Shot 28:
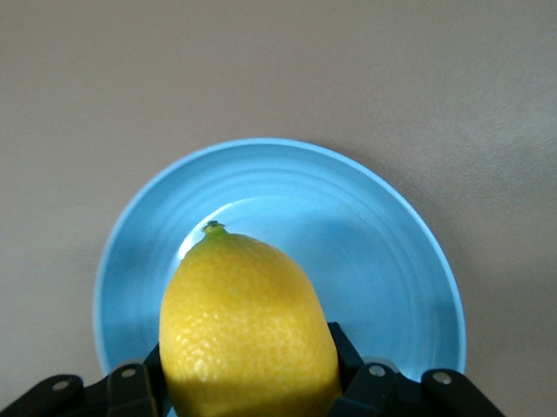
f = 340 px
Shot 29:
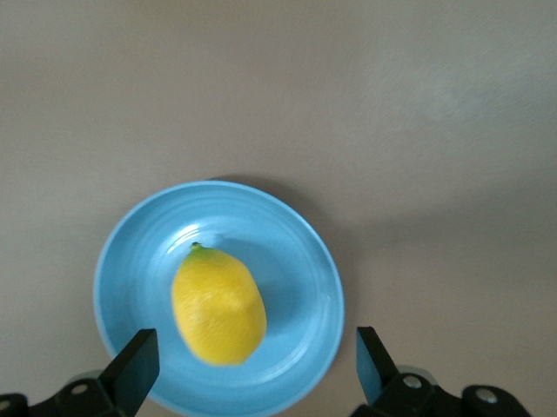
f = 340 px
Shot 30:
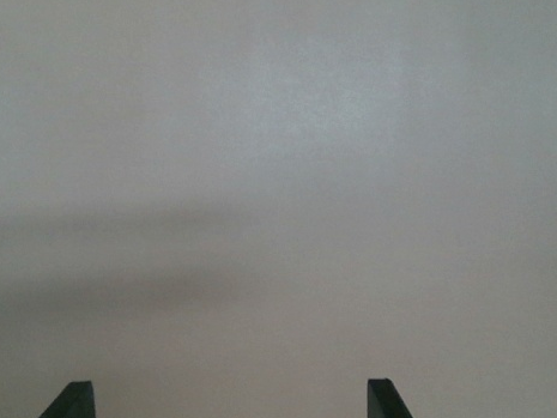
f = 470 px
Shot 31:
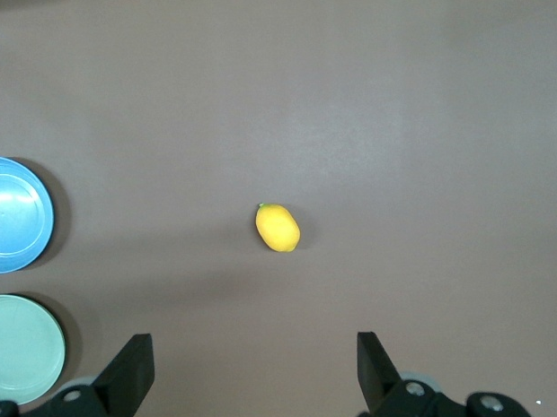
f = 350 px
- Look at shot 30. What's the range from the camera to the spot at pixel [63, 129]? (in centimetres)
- Approximately 58.1cm.
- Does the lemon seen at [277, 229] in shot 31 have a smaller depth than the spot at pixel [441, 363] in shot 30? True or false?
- True.
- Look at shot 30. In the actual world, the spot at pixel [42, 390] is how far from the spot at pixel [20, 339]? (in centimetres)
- Approximately 7.9cm.
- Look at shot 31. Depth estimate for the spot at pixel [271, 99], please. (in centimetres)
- Approximately 59.0cm.
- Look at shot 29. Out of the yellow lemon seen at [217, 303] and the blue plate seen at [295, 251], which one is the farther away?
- The blue plate.
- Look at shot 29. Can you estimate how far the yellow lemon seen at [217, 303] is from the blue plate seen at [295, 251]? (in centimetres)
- Approximately 7.4cm.
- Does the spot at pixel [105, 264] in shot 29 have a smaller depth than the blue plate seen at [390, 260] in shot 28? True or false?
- False.
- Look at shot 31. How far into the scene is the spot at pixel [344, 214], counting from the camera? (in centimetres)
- Approximately 61.0cm.
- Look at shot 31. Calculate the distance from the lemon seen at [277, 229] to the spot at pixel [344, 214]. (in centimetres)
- Approximately 12.6cm.
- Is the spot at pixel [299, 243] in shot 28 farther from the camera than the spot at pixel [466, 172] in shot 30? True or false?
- False.
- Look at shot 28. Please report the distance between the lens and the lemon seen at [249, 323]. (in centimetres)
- Approximately 11.7cm.
